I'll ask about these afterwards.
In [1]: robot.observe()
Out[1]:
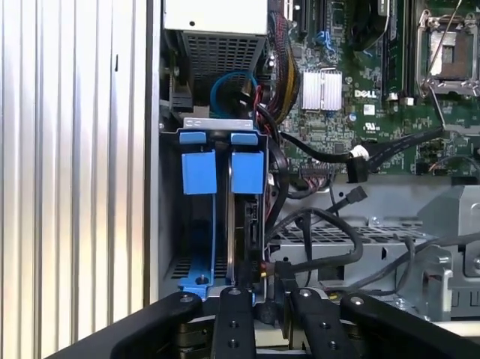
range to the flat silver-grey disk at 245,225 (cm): 19.7
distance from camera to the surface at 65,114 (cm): 32.2
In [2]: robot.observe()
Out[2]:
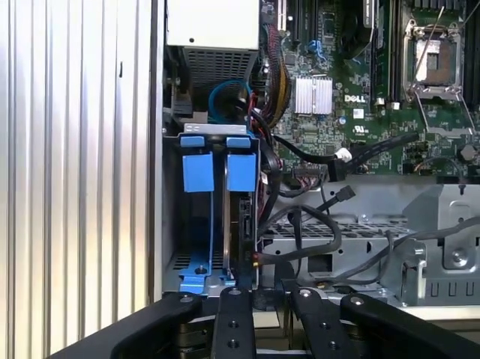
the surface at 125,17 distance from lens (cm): 34.9
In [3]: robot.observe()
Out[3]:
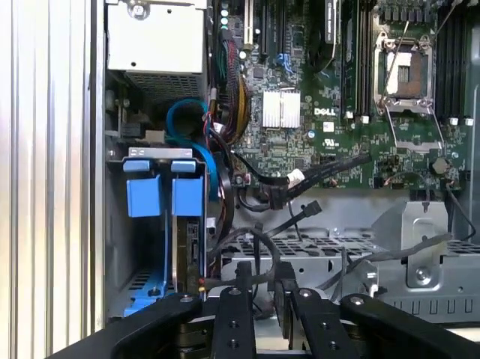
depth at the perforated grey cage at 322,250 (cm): 30.5
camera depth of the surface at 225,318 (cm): 9.6
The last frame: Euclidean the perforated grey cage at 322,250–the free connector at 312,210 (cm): 4.6
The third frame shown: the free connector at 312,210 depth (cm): 32.8
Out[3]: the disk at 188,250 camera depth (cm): 21.7
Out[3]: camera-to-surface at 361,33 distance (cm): 34.6
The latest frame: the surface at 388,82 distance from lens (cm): 35.9
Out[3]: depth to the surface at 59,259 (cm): 34.8
